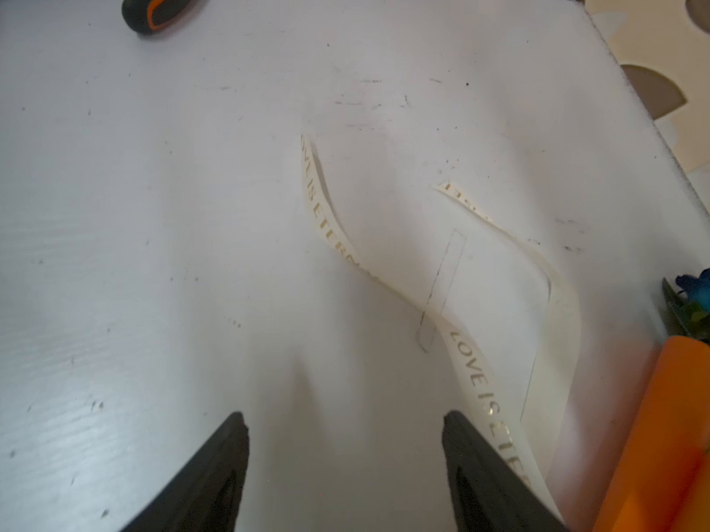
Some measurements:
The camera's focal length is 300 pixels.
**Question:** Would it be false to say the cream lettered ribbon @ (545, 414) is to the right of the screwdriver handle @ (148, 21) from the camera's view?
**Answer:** no

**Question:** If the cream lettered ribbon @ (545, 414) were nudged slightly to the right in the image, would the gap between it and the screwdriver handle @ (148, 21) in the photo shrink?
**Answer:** no

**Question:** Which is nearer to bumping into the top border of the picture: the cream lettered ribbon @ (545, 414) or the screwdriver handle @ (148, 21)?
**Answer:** the screwdriver handle

